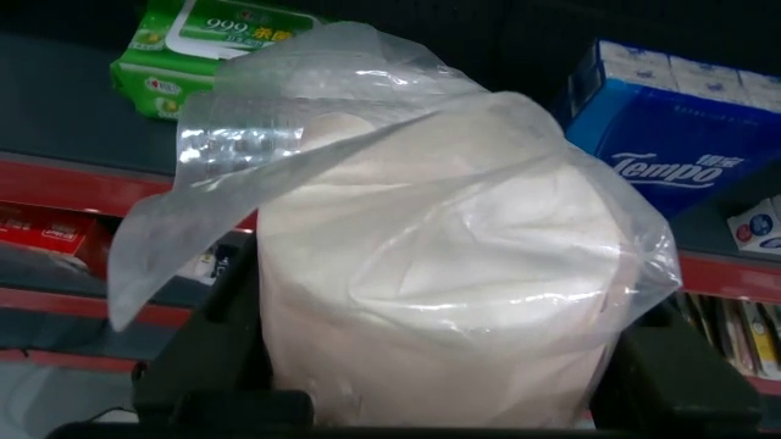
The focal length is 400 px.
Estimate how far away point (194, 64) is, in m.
0.322
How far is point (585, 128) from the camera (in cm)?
29.8
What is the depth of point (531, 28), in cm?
53.4
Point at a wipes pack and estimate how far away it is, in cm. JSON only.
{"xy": [674, 116], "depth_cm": 28.1}
